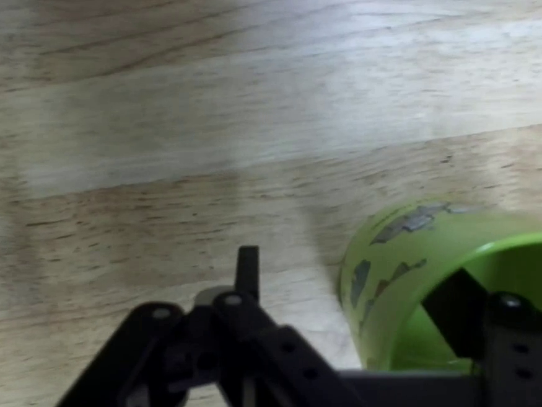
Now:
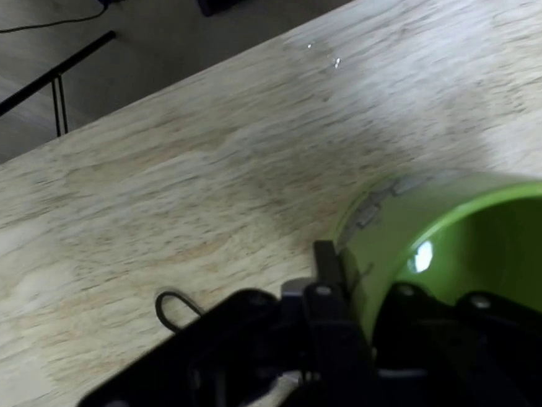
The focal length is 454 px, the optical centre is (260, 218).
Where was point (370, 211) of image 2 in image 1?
moved
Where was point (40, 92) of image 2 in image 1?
out of view
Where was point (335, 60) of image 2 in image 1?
out of view
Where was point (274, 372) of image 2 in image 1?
on the gripper
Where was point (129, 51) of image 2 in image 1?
out of view
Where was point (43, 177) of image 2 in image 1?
out of view
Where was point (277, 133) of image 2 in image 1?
out of view
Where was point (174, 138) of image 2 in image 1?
out of view
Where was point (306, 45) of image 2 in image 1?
out of view
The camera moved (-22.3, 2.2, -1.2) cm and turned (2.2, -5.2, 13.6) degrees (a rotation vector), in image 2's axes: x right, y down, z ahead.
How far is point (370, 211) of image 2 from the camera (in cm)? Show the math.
In image 1: it moved, so can't triangulate
Estimated depth ~ 16.5 cm
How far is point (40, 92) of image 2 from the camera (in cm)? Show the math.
In image 1: out of view, so can't triangulate
Estimated depth ~ 95.1 cm
